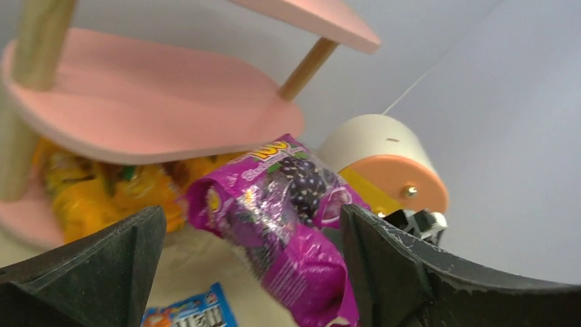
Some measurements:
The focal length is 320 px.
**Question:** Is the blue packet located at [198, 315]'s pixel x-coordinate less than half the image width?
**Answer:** Yes.

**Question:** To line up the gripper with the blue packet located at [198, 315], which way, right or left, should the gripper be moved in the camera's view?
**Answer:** Left.

